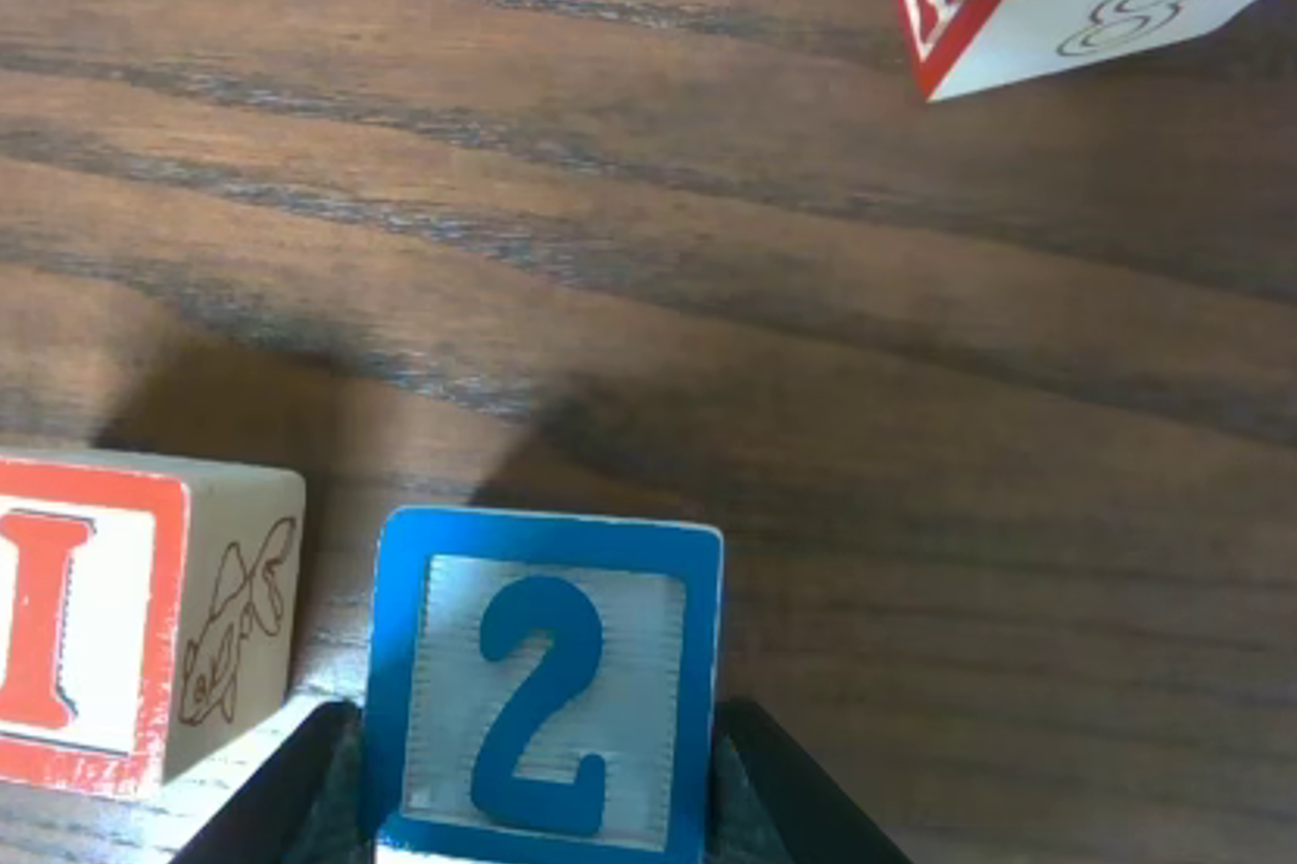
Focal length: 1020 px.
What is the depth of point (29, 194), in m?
0.13
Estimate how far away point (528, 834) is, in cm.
8.3
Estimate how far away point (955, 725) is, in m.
0.11
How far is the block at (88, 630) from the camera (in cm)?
9.3
